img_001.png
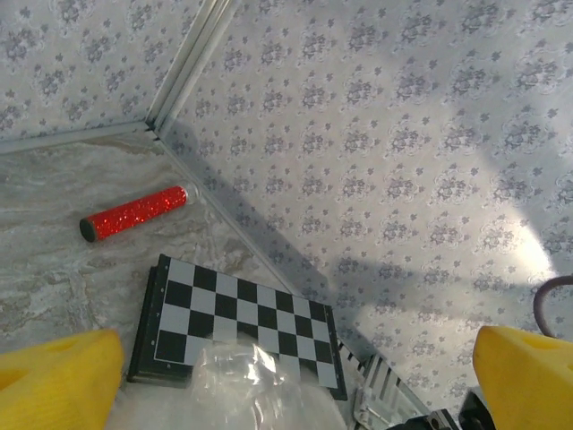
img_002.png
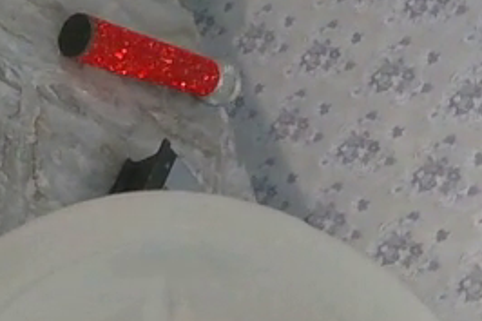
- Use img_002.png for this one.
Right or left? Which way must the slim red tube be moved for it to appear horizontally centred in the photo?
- right
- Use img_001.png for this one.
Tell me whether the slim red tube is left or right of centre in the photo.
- left
